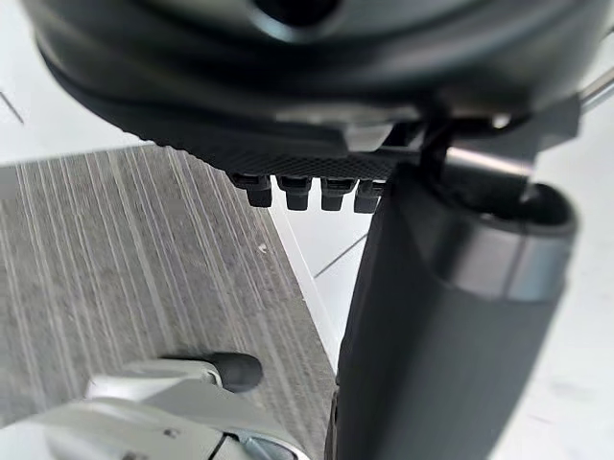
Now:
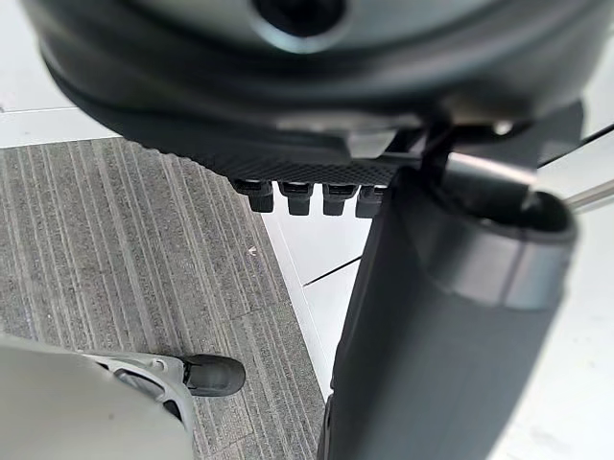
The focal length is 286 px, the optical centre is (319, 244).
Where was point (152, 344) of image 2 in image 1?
[169, 343]
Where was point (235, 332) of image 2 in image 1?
[250, 328]
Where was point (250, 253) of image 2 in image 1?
[261, 250]
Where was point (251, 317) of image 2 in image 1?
[265, 314]
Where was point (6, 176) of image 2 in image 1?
[28, 187]
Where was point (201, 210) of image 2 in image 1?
[212, 211]
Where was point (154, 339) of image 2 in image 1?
[172, 338]
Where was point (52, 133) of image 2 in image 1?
[69, 145]
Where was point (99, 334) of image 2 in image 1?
[118, 335]
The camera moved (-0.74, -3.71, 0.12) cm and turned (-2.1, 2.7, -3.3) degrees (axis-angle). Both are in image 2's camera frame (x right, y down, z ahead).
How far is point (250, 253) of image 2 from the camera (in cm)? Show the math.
In image 1: (261, 250)
Lens distortion: small
Without the rotation = (261, 250) rotated by (2.1, -2.7, 3.3) degrees = (247, 236)
Parallax in y = 236 - 253 = -17 px
Pixels from centre = 236 - 244 = -8 px
Depth = (focal length · move down - pixels from centre · move ahead) / parallax = (286 · (-3.71) - (-8) · 0.12) / (-17) = (-1061.06 - (-0.96)) / (-17) = -1060.1 / (-17) = 62.4 cm
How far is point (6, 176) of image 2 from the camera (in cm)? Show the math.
In image 1: (28, 187)
Lens distortion: too large to triangulate
Estimated depth ≈ 50.9 cm
